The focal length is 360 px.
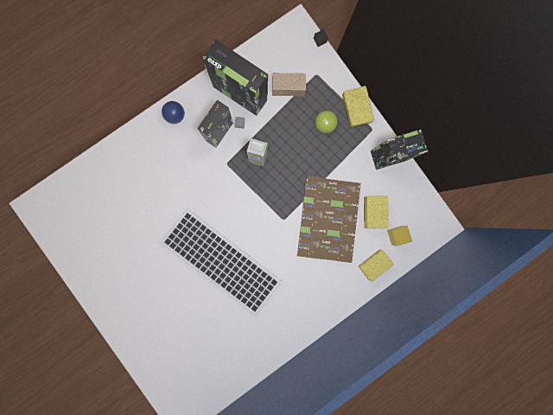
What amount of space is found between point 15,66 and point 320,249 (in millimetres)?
1944

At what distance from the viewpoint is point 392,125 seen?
184.5 cm

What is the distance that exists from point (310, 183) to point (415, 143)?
31.3cm

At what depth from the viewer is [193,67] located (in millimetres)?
1960

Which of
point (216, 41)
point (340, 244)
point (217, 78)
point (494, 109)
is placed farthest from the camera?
point (494, 109)

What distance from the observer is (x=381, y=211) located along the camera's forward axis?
1.075m

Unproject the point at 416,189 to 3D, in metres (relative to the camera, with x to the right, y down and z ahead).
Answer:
(0.434, -0.055, 1.122)

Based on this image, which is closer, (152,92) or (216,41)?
(216,41)

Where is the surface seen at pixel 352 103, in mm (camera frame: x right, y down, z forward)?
(229, -315, 1098)

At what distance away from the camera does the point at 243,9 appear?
1.982 metres

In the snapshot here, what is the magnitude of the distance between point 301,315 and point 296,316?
1.6 centimetres

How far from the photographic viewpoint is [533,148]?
1.132 m

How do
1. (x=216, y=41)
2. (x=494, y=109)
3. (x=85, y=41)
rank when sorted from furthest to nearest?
1. (x=85, y=41)
2. (x=494, y=109)
3. (x=216, y=41)

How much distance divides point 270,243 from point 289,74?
50.3 cm

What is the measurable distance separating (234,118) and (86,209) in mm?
520

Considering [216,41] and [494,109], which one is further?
[494,109]

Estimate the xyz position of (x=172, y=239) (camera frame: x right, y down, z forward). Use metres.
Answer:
(-0.308, 0.096, 1.073)

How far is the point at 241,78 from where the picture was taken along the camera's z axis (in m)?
0.914

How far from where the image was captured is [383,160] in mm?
1037

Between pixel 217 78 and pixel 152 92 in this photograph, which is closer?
pixel 217 78

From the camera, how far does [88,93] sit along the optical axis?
1934 millimetres

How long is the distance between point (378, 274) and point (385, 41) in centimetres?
95.1

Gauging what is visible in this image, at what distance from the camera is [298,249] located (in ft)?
3.567
